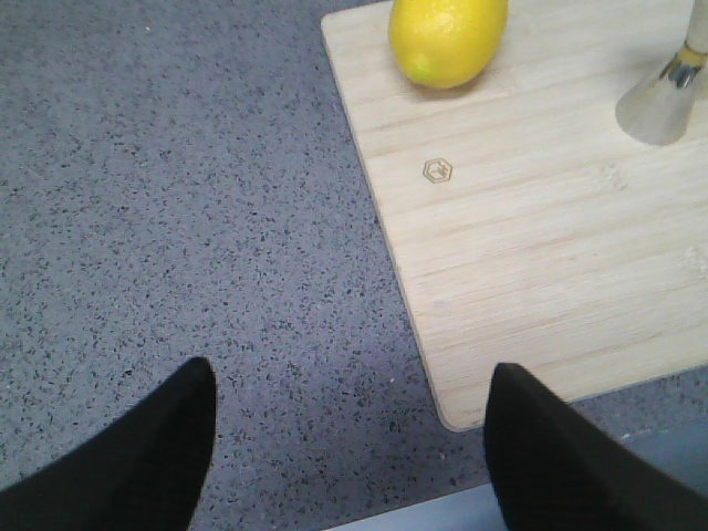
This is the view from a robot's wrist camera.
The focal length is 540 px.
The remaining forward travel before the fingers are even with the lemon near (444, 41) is 8.7 inches.
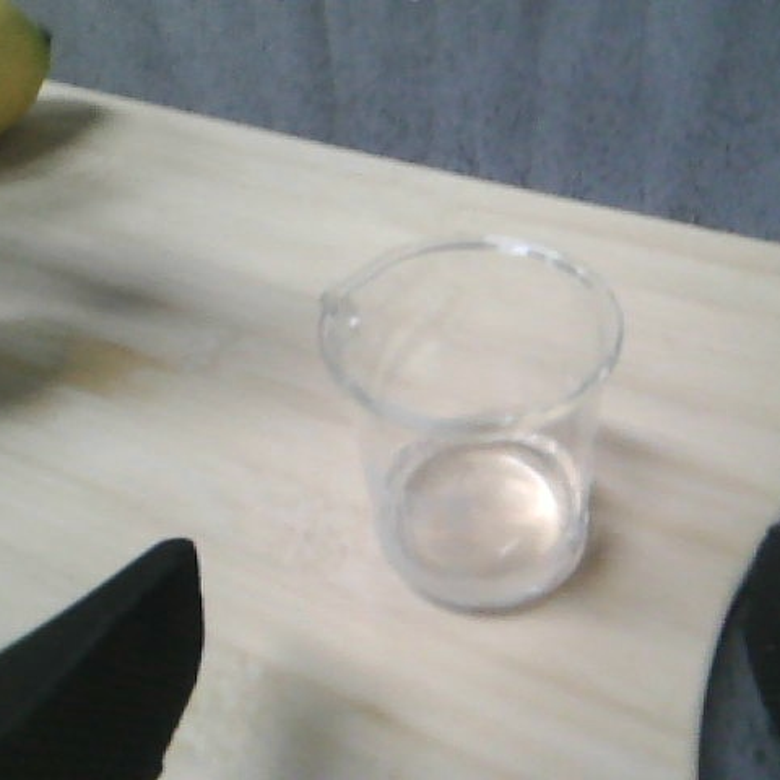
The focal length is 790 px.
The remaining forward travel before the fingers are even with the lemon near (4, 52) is 7.4 inches.
